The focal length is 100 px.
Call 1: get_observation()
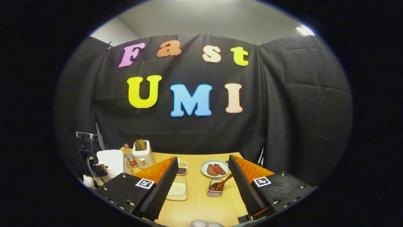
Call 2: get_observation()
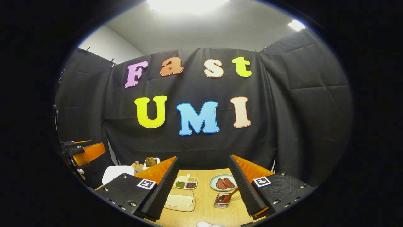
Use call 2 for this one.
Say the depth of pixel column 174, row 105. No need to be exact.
I'd estimate 832 millimetres.
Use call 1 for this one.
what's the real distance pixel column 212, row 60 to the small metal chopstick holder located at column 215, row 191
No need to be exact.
I get 1067 millimetres.
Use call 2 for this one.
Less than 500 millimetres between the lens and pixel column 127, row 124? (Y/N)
N
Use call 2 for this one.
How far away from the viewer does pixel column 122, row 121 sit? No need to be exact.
Around 796 millimetres.
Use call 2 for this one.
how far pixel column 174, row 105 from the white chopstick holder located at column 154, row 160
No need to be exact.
Best guess: 526 millimetres.
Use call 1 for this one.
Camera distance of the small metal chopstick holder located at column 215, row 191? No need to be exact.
It's about 353 millimetres away.
